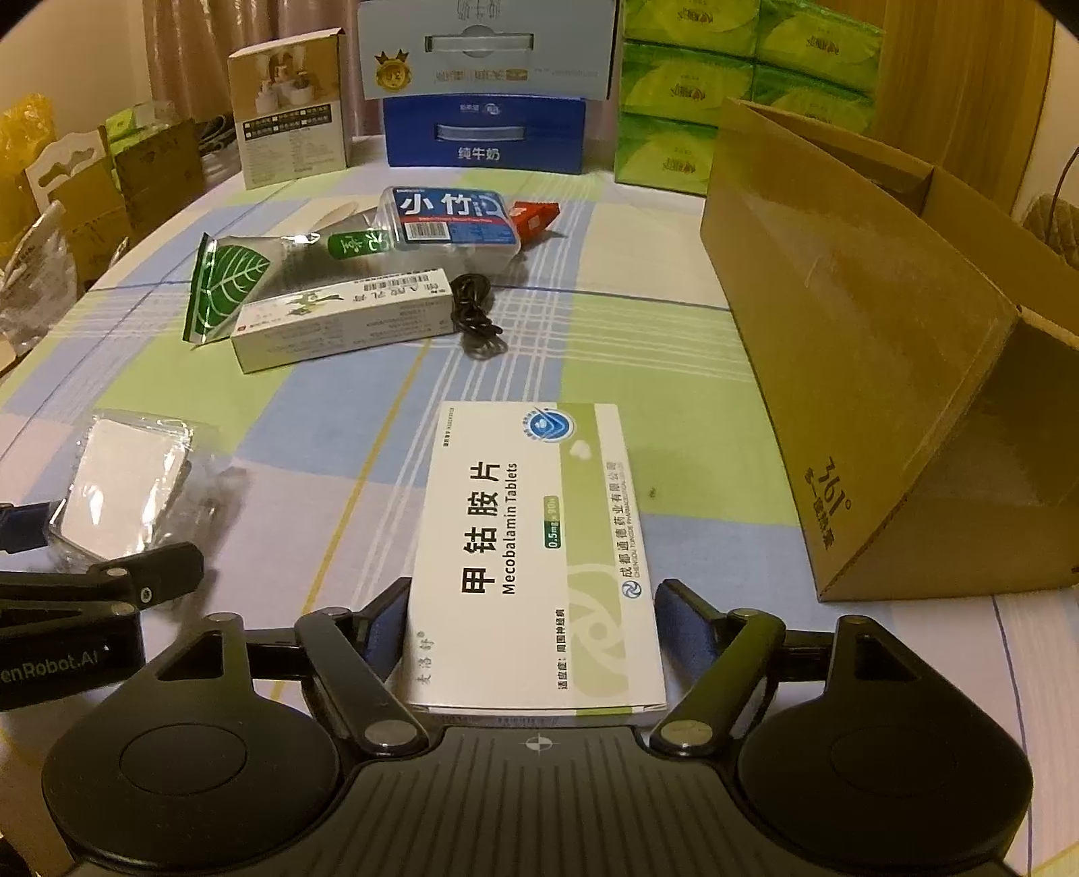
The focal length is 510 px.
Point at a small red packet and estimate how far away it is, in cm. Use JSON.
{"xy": [530, 217], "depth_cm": 33.4}
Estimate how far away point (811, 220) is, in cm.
17.4
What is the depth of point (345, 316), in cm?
24.6
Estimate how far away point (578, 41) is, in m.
0.363
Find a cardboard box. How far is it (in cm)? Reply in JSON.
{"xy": [282, 83], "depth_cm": 38.8}
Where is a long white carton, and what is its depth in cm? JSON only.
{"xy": [530, 604], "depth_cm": 12.5}
